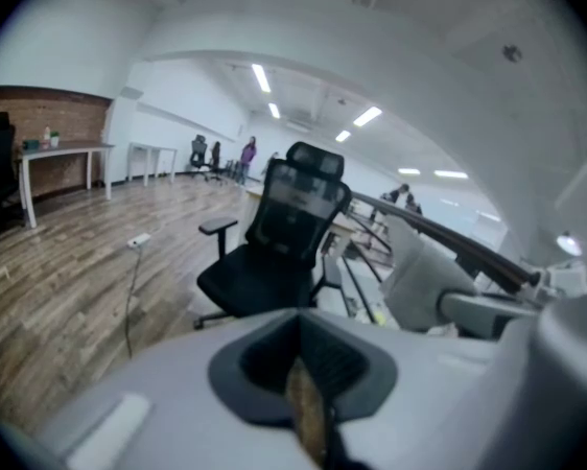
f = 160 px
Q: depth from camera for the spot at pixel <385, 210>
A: Roughly 90 centimeters from the viewpoint.
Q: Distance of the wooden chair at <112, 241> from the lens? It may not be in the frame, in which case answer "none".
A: none
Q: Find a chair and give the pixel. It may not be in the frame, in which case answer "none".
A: <273, 245>
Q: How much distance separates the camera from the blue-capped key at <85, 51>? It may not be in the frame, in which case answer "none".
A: none
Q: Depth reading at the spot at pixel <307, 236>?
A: The spot at pixel <307, 236> sits about 90 centimeters away.
